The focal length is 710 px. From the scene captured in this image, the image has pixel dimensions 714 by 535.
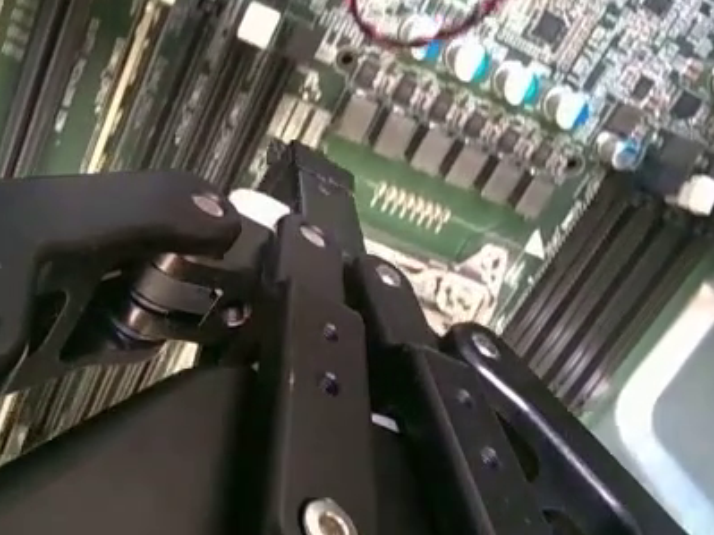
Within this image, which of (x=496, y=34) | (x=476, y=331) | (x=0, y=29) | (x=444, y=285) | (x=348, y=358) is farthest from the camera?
(x=444, y=285)

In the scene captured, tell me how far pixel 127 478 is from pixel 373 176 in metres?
0.12

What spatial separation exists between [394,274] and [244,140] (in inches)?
2.42

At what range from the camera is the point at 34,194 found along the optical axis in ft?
0.28

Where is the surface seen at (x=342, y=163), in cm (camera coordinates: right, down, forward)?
(-0.4, -2.6, 17.6)

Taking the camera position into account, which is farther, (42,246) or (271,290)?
(271,290)

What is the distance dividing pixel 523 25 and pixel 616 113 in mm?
34

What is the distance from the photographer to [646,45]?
0.18 meters

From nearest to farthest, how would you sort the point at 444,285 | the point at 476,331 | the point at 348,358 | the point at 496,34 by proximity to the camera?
1. the point at 348,358
2. the point at 476,331
3. the point at 496,34
4. the point at 444,285

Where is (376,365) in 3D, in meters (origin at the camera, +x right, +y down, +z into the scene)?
(0.003, 0.014, 0.106)

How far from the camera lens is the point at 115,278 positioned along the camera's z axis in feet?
0.33

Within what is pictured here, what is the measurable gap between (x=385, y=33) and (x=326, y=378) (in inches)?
4.11

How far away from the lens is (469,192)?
186 mm

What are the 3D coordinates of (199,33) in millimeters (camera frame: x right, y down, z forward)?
(-35, -53, 154)

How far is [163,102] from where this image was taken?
16.1 centimetres

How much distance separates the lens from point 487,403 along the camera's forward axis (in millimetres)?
98

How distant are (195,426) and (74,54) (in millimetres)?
110

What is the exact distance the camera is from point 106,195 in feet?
0.31

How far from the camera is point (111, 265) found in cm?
9.1

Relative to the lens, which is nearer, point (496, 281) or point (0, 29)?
point (0, 29)

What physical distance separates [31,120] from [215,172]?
4.5 cm

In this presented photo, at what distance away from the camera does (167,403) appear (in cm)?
7.6

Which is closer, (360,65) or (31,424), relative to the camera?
(360,65)
